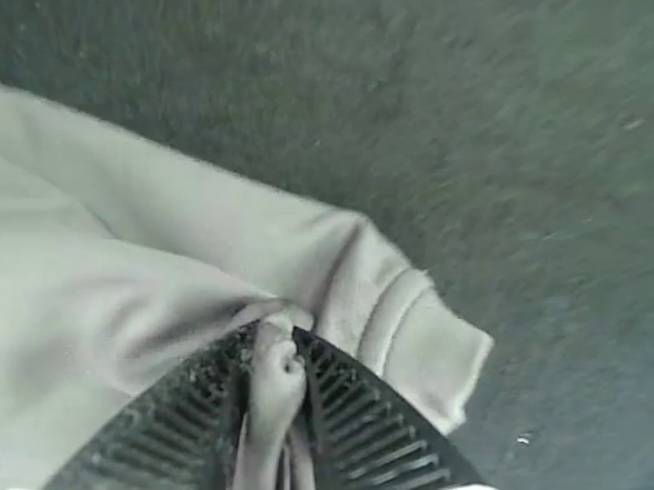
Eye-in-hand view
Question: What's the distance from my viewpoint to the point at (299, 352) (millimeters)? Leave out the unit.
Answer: 122

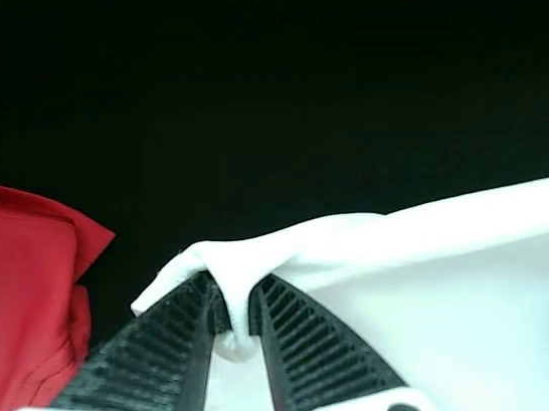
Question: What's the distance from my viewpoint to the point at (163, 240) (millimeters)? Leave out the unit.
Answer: 256

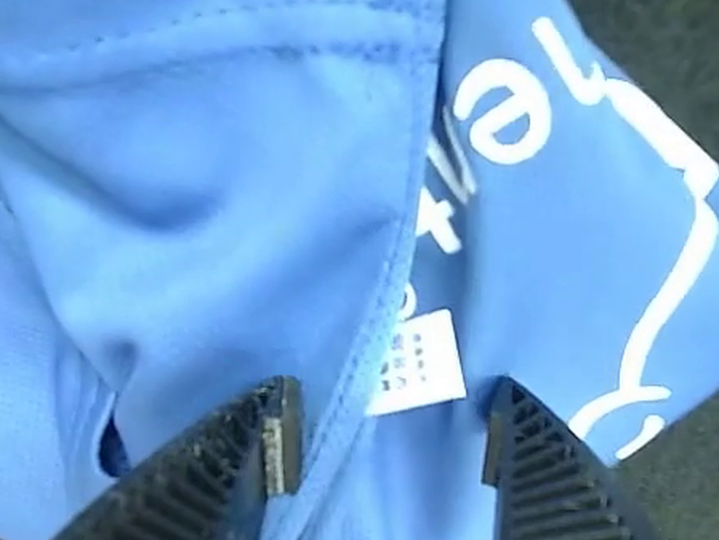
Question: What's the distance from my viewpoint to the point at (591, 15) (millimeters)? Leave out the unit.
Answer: 139

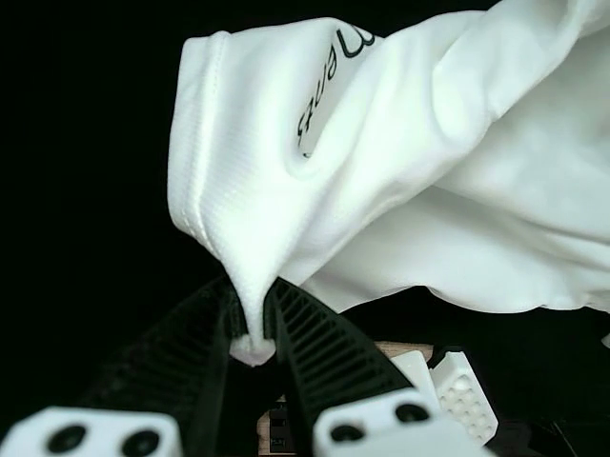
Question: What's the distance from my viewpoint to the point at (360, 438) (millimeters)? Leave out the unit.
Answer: 74

